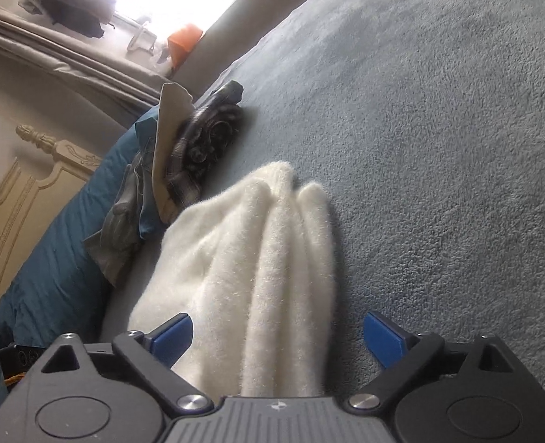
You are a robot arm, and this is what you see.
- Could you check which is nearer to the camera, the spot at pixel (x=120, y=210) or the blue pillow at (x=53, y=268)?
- Closer: the spot at pixel (x=120, y=210)
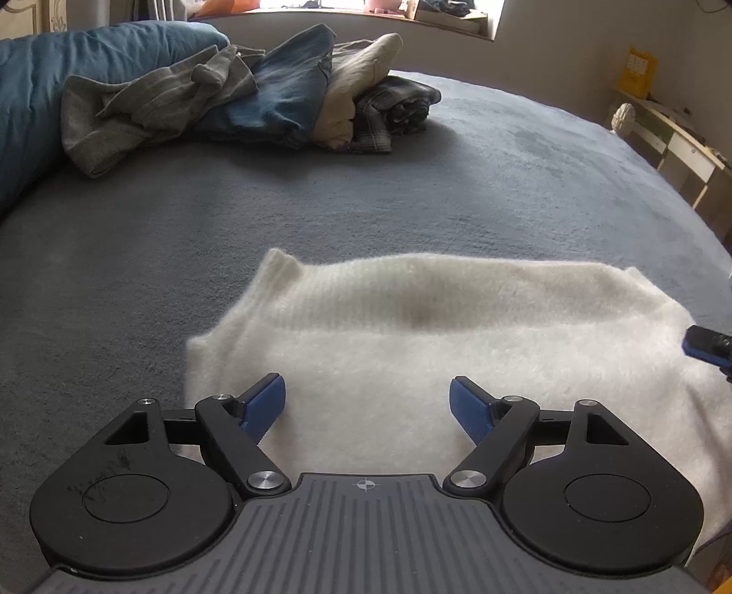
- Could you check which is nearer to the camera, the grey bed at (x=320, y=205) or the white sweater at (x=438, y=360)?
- Closer: the white sweater
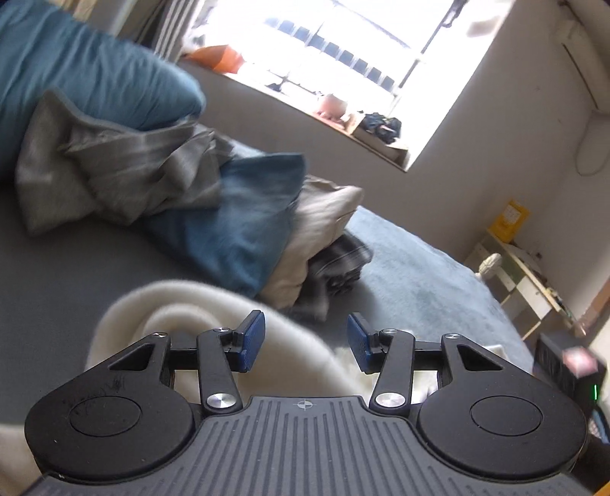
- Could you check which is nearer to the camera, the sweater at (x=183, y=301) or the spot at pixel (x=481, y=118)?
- Closer: the sweater at (x=183, y=301)
